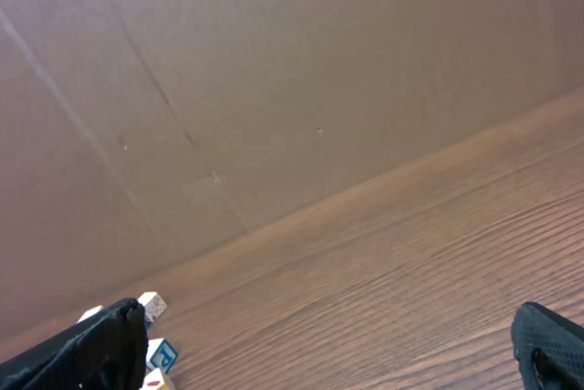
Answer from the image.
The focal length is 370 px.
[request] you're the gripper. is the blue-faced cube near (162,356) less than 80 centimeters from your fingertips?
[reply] yes
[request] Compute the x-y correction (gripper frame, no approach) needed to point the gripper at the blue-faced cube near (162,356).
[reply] left: 19.7 centimeters and down: 27.0 centimeters
